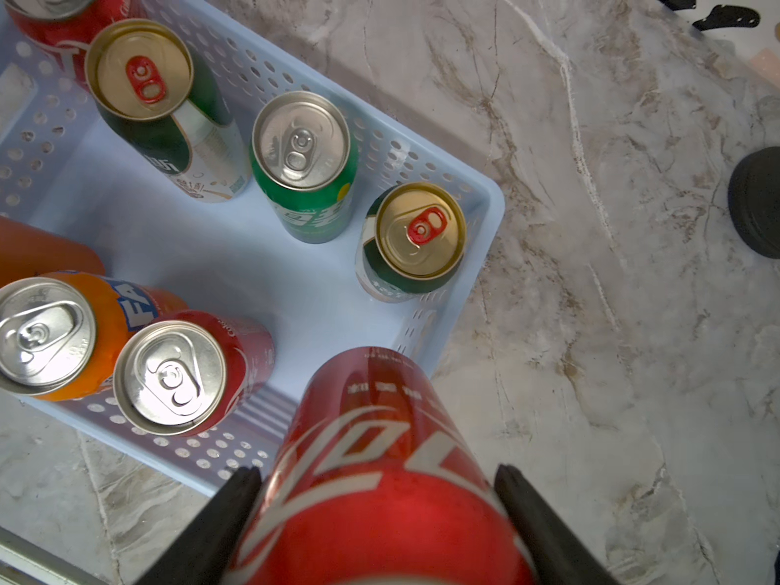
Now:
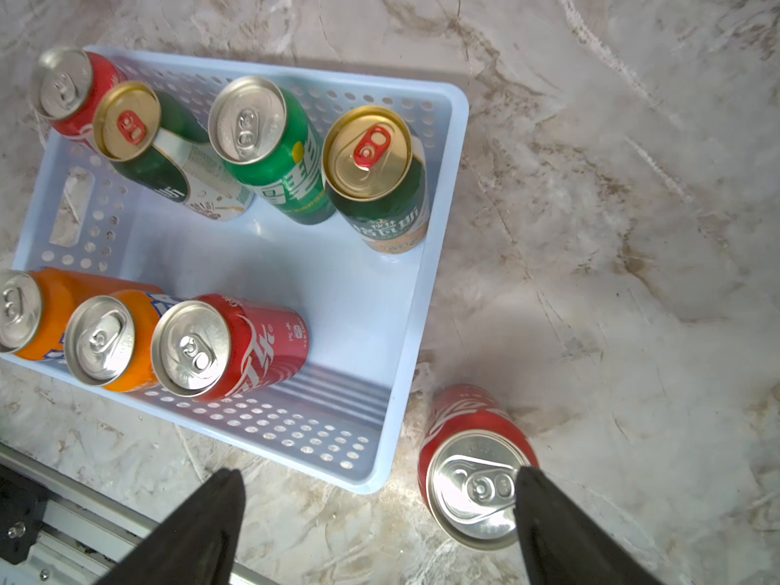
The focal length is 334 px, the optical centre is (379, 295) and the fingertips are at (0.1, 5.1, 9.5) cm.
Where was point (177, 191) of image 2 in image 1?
[172, 166]
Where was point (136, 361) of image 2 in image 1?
[86, 374]
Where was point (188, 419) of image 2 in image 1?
[123, 439]
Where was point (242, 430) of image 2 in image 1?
[191, 463]
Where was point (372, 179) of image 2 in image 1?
[419, 257]
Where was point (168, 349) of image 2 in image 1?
[138, 370]
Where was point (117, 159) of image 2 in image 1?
[115, 111]
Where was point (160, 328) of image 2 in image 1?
[136, 344]
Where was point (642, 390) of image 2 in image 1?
[551, 473]
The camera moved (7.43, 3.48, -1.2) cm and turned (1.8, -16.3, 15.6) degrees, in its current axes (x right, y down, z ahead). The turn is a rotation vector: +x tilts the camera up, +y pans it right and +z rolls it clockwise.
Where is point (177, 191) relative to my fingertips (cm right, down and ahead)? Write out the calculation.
In image 1: (172, 166)
Lens distortion: small
With the camera's turn undone = (172, 166) rotated by (-1.8, 16.3, -15.6) degrees = (266, 234)
Parallax in x = 266 - 177 = 89 px
Pixels from centre = 266 - 379 = -113 px
Depth = (focal length × move right - pixels from centre × move ahead) / parallax = (334 × 7.43 - (-113) × (-1.2)) / 89 = (2481.62 - 135.6) / 89 = 2346.02 / 89 = 26.4 cm
Right of the camera ≈ -16.0 cm
Down from the camera ≈ -7.6 cm
From the fingertips = (right, down, depth) - fingertips = (-16.0, -7.6, 26.4) - (0.1, 5.1, 9.5) = (-16.1, -12.7, 16.9) cm
Between the fingers? no
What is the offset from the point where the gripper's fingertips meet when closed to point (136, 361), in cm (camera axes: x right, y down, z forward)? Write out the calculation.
In image 1: (86, 374)
Lens distortion: small
With the camera's turn undone = (86, 374) rotated by (-1.8, 16.3, -15.6) degrees = (247, 424)
Parallax in x = 247 - 136 = 111 px
Pixels from centre = 247 - 379 = -132 px
Depth = (focal length × move right - pixels from centre × move ahead) / parallax = (334 × 7.43 - (-132) × (-1.2)) / 111 = (2481.62 - 158.4) / 111 = 2323.22 / 111 = 20.9 cm
Right of the camera ≈ -15.2 cm
Down from the camera ≈ 3.9 cm
From the fingertips = (right, down, depth) - fingertips = (-15.2, 3.9, 20.9) - (0.1, 5.1, 9.5) = (-15.3, -1.2, 11.4) cm
Between the fingers? no
